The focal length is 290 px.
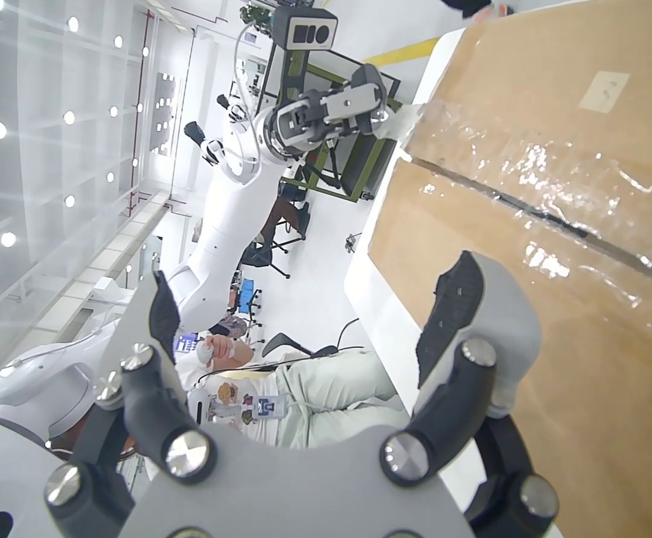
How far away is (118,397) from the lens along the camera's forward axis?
0.229 ft

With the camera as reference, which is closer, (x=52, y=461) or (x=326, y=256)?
(x=52, y=461)

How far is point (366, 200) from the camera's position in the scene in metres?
1.987

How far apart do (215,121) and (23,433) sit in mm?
6701

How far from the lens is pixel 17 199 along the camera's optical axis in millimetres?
3720

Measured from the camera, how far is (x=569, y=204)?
147mm

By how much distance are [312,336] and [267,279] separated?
1799 millimetres

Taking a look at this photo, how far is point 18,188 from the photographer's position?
3685mm

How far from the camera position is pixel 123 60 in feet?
16.193

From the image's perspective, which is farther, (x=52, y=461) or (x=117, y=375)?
(x=52, y=461)

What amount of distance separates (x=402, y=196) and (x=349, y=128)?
0.098 m

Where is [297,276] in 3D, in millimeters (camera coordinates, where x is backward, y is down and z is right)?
(-3038, 89, -328)

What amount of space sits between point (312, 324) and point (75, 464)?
2463 mm

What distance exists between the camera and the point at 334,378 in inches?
36.42

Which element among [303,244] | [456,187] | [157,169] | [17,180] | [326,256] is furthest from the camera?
[157,169]

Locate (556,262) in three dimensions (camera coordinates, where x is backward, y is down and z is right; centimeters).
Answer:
(-14.9, -0.3, 12.0)

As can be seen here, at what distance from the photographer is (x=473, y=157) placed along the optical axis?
0.213 meters

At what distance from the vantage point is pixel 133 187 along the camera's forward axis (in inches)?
238.98

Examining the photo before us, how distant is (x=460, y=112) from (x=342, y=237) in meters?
2.000

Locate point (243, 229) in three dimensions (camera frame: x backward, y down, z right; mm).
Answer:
(-436, -61, -132)

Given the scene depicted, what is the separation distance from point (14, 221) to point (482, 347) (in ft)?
19.889

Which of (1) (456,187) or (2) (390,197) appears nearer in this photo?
(1) (456,187)

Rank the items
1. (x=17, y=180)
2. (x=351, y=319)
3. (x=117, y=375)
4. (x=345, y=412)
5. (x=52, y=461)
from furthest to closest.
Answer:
(x=17, y=180) → (x=351, y=319) → (x=345, y=412) → (x=52, y=461) → (x=117, y=375)
